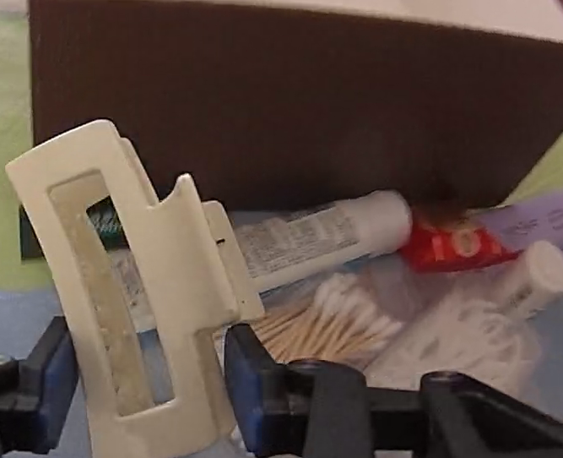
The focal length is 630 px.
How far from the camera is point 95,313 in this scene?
0.144 m

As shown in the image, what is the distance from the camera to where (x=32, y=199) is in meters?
0.147

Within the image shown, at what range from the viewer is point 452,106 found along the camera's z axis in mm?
245

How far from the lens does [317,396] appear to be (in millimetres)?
99

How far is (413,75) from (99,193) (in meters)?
0.127

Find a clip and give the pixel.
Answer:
(134, 295)

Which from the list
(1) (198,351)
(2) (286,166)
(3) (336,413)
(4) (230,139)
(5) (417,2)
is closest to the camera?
(3) (336,413)

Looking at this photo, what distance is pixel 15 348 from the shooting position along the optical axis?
0.719 feet

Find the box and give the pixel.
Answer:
(278, 92)

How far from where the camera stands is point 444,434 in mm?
83

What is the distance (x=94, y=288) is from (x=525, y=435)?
104 millimetres

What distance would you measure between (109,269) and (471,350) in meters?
0.164

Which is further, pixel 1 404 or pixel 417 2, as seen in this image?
pixel 417 2

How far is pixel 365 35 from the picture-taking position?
0.662ft

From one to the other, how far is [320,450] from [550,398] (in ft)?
0.799

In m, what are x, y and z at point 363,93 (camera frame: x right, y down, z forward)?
(0.031, -0.049, 0.227)

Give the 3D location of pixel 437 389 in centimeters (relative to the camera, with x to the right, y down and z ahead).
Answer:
(2.6, 2.6, 9.7)

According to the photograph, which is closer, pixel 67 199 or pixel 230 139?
pixel 67 199

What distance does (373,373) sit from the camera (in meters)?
0.236
